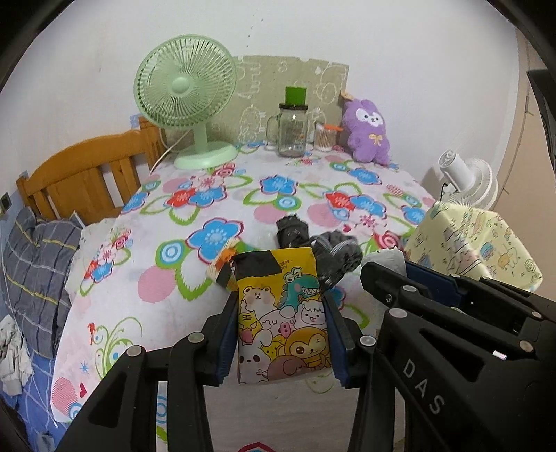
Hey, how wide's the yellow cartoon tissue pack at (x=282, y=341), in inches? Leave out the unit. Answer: 1.7
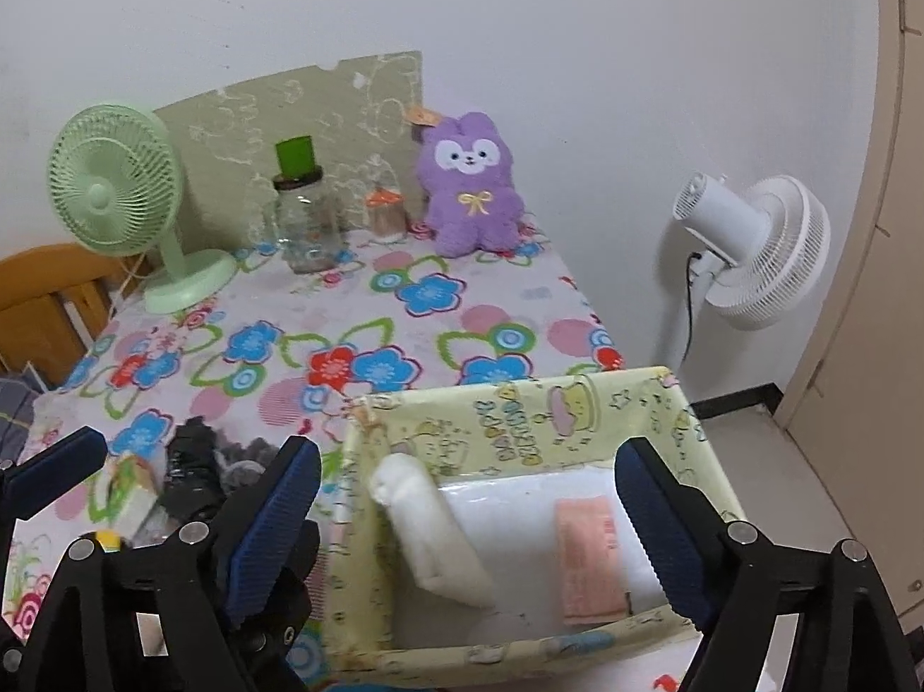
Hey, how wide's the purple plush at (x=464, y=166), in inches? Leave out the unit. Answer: 4.7
